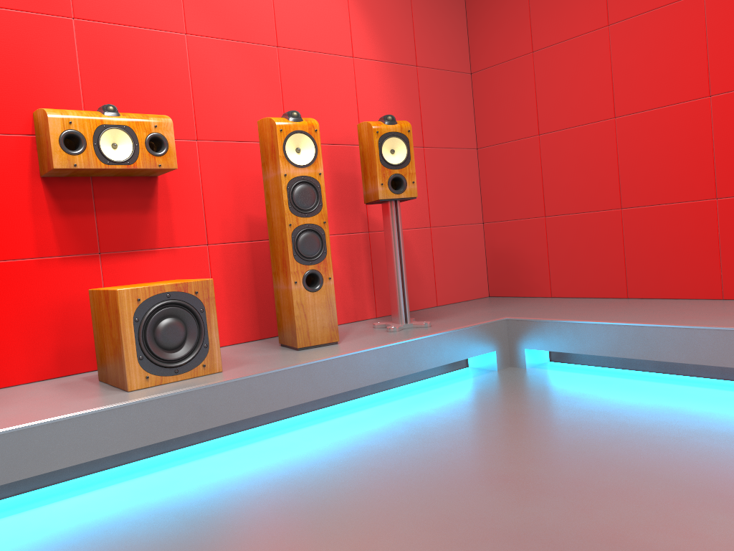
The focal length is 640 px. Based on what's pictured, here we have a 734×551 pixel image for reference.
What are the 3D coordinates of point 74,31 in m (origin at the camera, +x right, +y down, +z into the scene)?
(-1.24, -1.03, 2.70)

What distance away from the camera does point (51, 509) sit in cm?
186

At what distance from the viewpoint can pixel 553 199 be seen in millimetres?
3850

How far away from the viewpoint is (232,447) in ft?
7.55

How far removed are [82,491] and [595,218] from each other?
9.62 feet

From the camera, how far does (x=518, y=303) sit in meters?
3.78

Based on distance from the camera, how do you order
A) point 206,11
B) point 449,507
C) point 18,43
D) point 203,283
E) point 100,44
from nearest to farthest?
1. point 449,507
2. point 203,283
3. point 18,43
4. point 100,44
5. point 206,11

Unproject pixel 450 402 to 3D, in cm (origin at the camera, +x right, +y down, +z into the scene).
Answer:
(35, 53, 264)

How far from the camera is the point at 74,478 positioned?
2.11 m

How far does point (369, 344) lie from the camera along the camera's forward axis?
9.14ft

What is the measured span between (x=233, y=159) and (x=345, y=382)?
129 cm

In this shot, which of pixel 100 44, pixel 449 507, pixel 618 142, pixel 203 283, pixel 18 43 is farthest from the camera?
pixel 618 142

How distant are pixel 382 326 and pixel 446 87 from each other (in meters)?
1.75

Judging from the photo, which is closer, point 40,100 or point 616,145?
point 40,100

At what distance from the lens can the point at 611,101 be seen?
11.5 ft

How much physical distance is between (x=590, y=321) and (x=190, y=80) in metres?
2.17

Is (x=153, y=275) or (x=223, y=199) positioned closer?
(x=153, y=275)

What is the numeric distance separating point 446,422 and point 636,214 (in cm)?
183

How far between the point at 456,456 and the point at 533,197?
7.74 feet

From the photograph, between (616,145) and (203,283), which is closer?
(203,283)

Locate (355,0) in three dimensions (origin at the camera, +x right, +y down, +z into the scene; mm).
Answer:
(-64, -1578, 3648)

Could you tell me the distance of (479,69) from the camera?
4189 millimetres

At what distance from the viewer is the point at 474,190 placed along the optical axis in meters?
4.25
